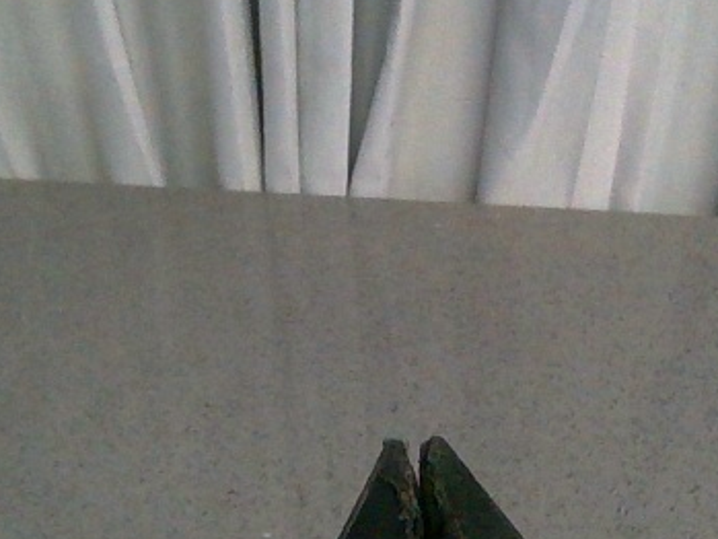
The distance between the lens and the point at column 400, row 437 is 42 centimeters.
Of the point at column 171, row 145 and the point at column 161, row 470, the more distant from the viewpoint is the point at column 171, row 145.
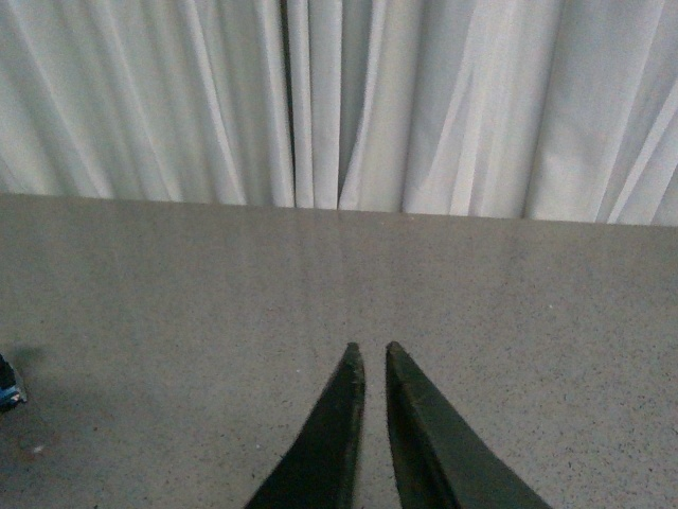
The distance between the lens and the point at column 91, row 158 is 72 centimeters.
Of the point at column 393, row 320 and the point at column 231, row 273, the more distant from the viewpoint is the point at column 231, row 273.
